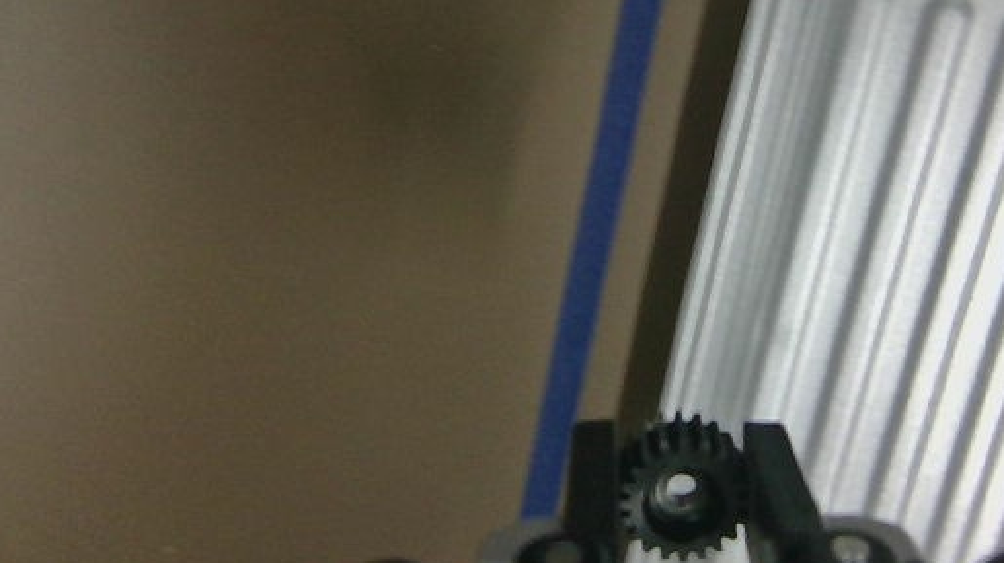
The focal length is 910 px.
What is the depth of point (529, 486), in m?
0.26
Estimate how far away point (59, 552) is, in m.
0.26
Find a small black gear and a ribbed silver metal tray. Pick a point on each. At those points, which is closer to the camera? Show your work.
Small black gear: pixel (683, 480), depth: about 14.6 cm
Ribbed silver metal tray: pixel (962, 271), depth: about 24.2 cm
Depths: 14.6 < 24.2
Closer: small black gear
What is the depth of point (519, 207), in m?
0.24
